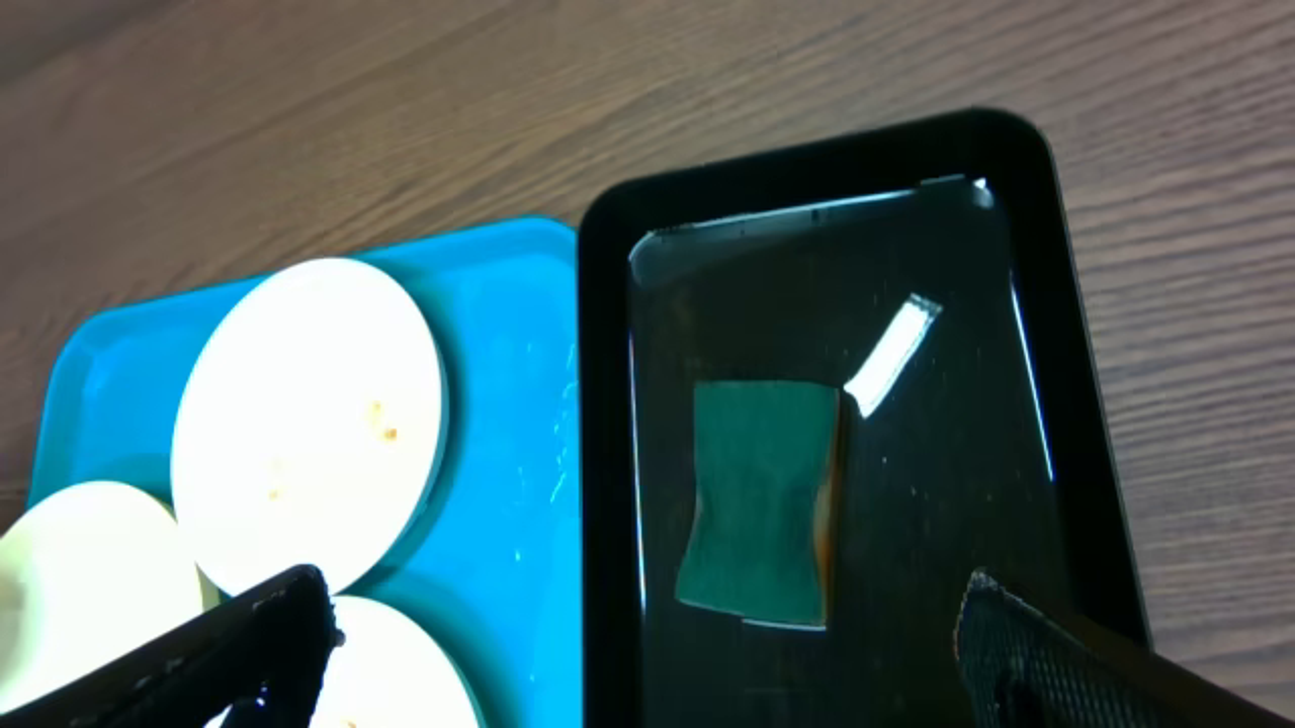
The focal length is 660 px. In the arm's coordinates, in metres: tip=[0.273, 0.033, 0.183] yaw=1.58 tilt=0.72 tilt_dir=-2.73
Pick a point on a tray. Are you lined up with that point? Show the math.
Tray: pixel (478, 573)
Going straight down, the gripper lands at: (786, 547)
Error right in the image ≈ -0.151 m
Error up in the image ≈ -0.018 m
Image right, in the arm's axes = (cos(yaw), sin(yaw)) = (cos(1.58), sin(1.58)) = (-0.009, 1.000)
Image up, in the arm's axes = (-sin(yaw), cos(yaw)) = (-1.000, -0.009)
Move = error right * image right + error up * image up = -0.151 * (-0.009, 1.000) + (-0.018) * (-1.000, -0.009) = (0.019, -0.151) m
Goal = tip + move = (0.273, 0.033) + (0.019, -0.151) = (0.292, -0.118) m
Distance to move = sqrt(0.019^2 + (-0.151)^2) = 0.152 m
Lined up (within 0.02 m)? 0.152 >= 0.02, so no
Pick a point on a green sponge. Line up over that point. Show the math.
Green sponge: pixel (757, 565)
Going straight down, the gripper lands at: (786, 547)
Error right in the image ≈ -0.011 m
Error up in the image ≈ -0.007 m
Image right, in the arm's axes = (cos(yaw), sin(yaw)) = (cos(1.58), sin(1.58)) = (-0.009, 1.000)
Image up, in the arm's axes = (-sin(yaw), cos(yaw)) = (-1.000, -0.009)
Move = error right * image right + error up * image up = -0.011 * (-0.009, 1.000) + (-0.007) * (-1.000, -0.009) = (0.007, -0.011) m
Goal = tip + move = (0.273, 0.033) + (0.007, -0.011) = (0.280, 0.022) m
Distance to move = sqrt(0.007^2 + (-0.011)^2) = 0.013 m
Lined up to begin with (within 0.02 m)? 0.013 < 0.02, so yes
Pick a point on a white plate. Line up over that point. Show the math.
White plate: pixel (312, 405)
Going straight down, the gripper lands at: (786, 547)
Error right in the image ≈ -0.265 m
Error up in the image ≈ 0.068 m
Image right, in the arm's axes = (cos(yaw), sin(yaw)) = (cos(1.58), sin(1.58)) = (-0.009, 1.000)
Image up, in the arm's axes = (-sin(yaw), cos(yaw)) = (-1.000, -0.009)
Move = error right * image right + error up * image up = -0.265 * (-0.009, 1.000) + 0.068 * (-1.000, -0.009) = (-0.066, -0.266) m
Goal = tip + move = (0.273, 0.033) + (-0.066, -0.266) = (0.207, -0.233) m
Distance to move = sqrt((-0.066)^2 + (-0.266)^2) = 0.274 m
Lined up to begin with (within 0.02 m)? 0.274 >= 0.02, so no
